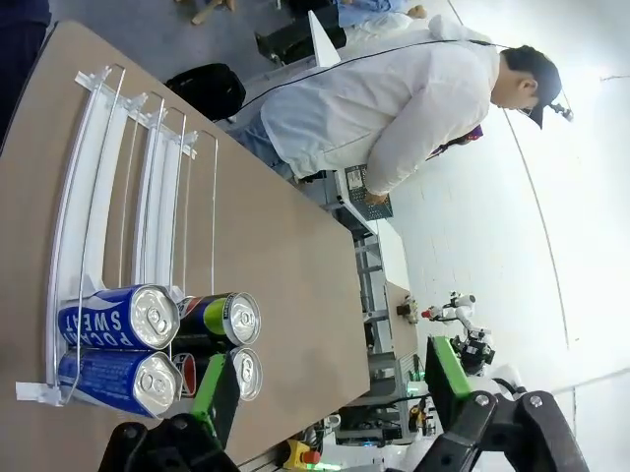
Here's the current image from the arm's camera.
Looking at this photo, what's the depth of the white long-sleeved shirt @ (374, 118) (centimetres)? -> 89.1 centimetres
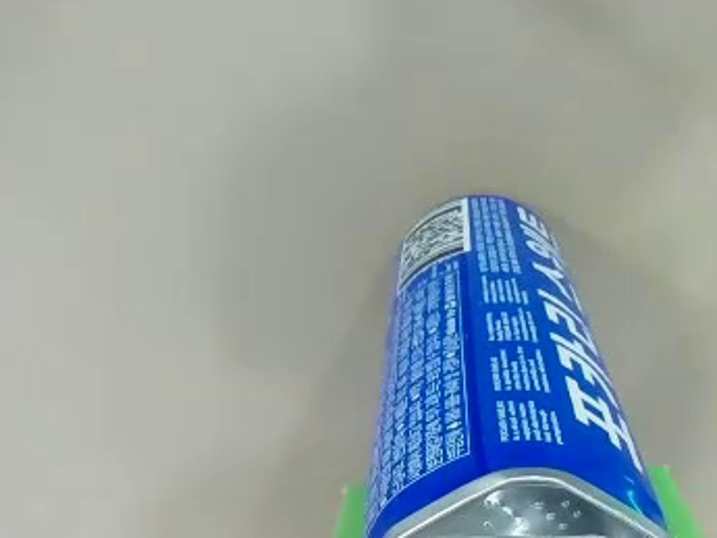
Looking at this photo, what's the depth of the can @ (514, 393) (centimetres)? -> 12.8 centimetres
